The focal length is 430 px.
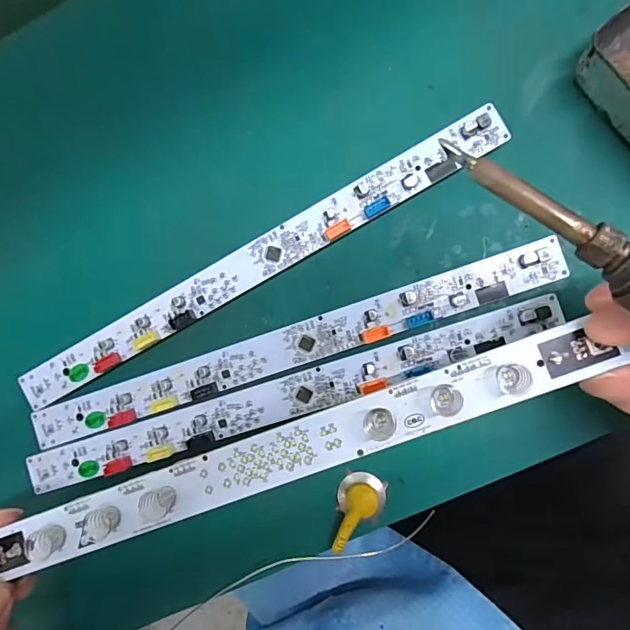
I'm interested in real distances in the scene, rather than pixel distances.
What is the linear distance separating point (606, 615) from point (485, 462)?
0.309 meters

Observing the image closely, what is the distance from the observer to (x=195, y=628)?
1011 mm

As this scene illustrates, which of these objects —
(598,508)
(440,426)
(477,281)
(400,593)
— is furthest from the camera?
(598,508)

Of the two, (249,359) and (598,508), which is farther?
(598,508)

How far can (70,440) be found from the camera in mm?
237

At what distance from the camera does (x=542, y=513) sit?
44.7cm

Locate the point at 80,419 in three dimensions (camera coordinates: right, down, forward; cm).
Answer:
(-12.9, 5.8, 23.7)

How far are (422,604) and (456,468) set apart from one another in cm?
19.5

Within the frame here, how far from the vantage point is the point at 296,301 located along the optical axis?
9.26 inches

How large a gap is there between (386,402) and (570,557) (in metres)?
0.393

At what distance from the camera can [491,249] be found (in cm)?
22.4

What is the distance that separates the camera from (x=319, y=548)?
231mm

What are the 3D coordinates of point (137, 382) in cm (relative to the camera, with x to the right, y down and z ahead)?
(-9.7, 3.7, 23.5)

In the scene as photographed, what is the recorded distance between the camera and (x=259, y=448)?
172 mm

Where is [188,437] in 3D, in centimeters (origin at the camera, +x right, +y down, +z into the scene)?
(-6.7, 6.5, 22.9)

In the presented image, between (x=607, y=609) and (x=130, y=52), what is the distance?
63.8cm

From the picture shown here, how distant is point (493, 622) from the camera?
32.6 cm

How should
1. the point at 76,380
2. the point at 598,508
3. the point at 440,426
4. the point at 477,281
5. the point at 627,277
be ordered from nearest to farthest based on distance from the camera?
the point at 627,277, the point at 440,426, the point at 477,281, the point at 76,380, the point at 598,508

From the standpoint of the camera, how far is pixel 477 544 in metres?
0.466

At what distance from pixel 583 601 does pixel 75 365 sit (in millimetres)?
480

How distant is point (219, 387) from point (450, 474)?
0.129 metres

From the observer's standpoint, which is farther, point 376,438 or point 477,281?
point 477,281

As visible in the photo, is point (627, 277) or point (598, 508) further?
point (598, 508)
